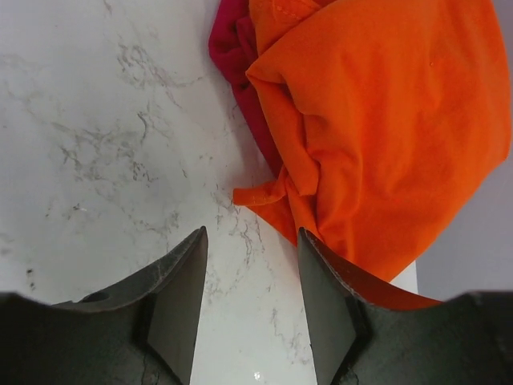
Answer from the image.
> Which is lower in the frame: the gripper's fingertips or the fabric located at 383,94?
In the frame, the gripper's fingertips appear lower than the fabric located at 383,94.
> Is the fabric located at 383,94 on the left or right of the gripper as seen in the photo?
The fabric located at 383,94? right.
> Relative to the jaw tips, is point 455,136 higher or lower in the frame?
In the frame, point 455,136 appears higher than the jaw tips.
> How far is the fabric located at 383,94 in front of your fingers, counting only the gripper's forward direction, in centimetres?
6.8 centimetres more.
